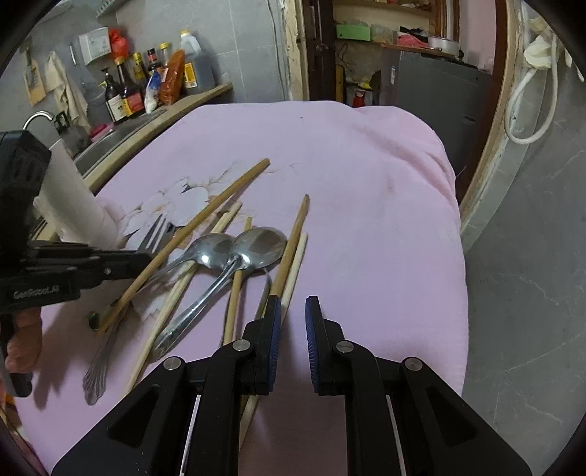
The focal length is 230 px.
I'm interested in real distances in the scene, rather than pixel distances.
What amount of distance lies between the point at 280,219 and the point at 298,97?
637mm

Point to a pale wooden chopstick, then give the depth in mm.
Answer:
(295,267), 149 mm

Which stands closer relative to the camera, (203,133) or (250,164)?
(250,164)

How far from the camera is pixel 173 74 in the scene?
19.39 inches

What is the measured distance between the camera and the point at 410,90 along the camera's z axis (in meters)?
0.715

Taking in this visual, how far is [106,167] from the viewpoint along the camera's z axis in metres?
0.323

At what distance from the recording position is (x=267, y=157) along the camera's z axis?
0.240 metres

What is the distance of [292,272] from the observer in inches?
5.79

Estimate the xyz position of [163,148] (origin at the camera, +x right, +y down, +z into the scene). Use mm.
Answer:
(-212, -160, 309)

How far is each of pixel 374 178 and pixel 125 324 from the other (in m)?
0.253

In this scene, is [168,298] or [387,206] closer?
[168,298]

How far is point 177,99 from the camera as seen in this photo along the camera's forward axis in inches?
22.17

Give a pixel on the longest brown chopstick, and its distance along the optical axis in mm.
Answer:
(196, 222), 170 mm

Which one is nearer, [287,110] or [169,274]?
[169,274]

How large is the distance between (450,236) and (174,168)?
1.042ft

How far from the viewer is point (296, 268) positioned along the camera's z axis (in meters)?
0.149

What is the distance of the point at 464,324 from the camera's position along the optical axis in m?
0.107

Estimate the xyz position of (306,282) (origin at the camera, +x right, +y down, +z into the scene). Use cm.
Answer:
(1.0, 2.4, 14.3)

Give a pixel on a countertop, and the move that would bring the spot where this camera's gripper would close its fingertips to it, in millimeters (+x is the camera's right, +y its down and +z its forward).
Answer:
[176, 110], offset (-315, -404, 350)
